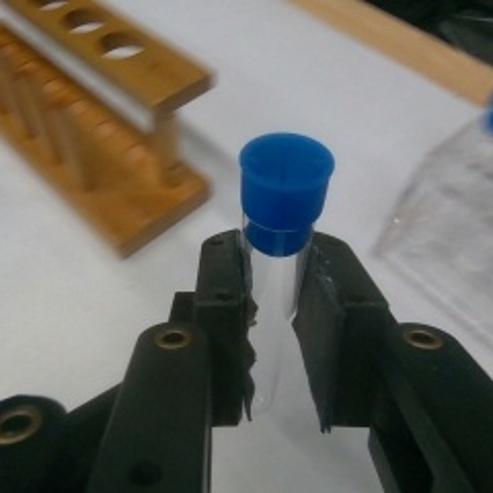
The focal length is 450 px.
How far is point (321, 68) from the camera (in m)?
0.356
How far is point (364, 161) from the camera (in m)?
0.297
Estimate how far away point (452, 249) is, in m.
0.223
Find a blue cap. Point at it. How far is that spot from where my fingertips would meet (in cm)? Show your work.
Where the fingertips would meet: at (262, 272), depth ~ 11.2 cm
Blue cap: at (286, 190), depth ~ 6.5 cm
Ahead = object depth - fingertip depth = 6.5 - 11.2 = -4.7 cm
Right of the fingertips ~ 0.0 cm
Down from the fingertips ~ -1.5 cm
Total distance = sqrt(ahead**2 + right**2 + down**2) = sqrt((-4.7)**2 + 0.0**2 + (-1.5)**2) = 4.9 cm
